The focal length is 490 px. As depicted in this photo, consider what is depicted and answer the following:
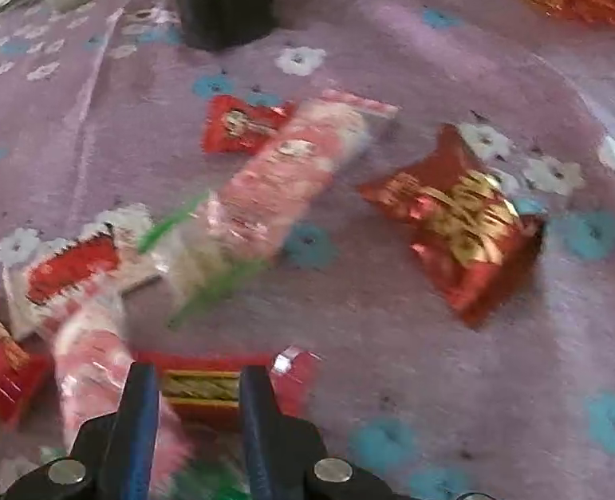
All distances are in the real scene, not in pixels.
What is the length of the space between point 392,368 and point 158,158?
0.146 m

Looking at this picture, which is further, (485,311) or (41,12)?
(41,12)

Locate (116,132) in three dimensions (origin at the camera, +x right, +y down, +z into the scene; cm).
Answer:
(-9.9, -6.3, 24.0)

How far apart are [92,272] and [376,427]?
0.124m

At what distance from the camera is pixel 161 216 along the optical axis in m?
0.204

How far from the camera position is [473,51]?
22.7cm

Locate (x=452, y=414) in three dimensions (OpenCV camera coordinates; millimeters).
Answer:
(47, 50, 144)

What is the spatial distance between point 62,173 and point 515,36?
254mm

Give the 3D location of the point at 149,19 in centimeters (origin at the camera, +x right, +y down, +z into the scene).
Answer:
(-10.6, -16.7, 31.2)

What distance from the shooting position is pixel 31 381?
153 millimetres

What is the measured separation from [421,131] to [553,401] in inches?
4.96

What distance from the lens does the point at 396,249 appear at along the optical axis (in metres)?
0.181

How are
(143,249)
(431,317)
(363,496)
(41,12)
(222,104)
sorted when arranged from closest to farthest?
(363,496), (431,317), (143,249), (222,104), (41,12)

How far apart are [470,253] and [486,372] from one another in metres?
0.040

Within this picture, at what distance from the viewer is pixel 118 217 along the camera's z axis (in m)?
0.207

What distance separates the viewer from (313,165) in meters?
0.190

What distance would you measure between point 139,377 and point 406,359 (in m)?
0.089

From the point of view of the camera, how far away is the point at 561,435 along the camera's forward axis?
134 millimetres

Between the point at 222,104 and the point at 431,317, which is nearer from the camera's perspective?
the point at 431,317

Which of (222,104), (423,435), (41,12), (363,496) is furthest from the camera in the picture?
(41,12)

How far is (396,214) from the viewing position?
17.1cm

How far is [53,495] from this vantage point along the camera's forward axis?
0.201 ft
